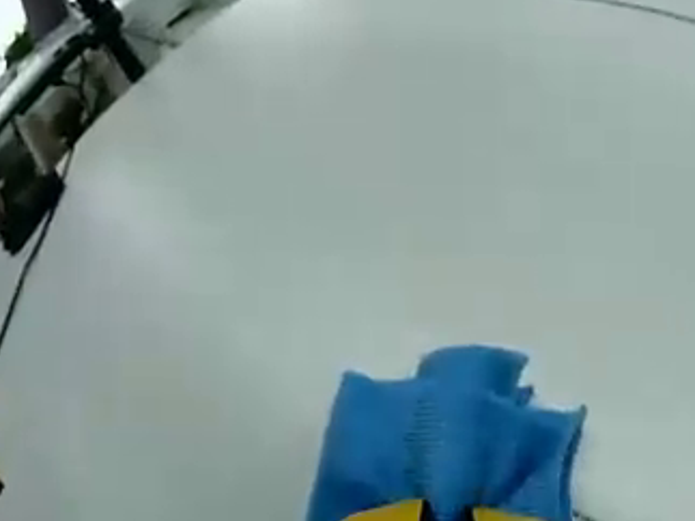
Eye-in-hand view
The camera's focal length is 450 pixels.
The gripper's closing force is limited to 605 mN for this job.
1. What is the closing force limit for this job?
605 mN
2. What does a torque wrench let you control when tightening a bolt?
How much torque is applied
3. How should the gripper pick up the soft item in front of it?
Pinch a raised fold firmly and lift slowly so the fabric doesn't slip out.
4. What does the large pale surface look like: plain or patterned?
It looks plain and smooth, with no obvious pattern.
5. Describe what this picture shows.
A crumpled blue cloth is at the yellow tips of a gripper over a plain pale surface, with some dark equipment and a cable at the upper left.
6. what depth is the blue cloth near (448, 438) at
I need it in m.
0.106
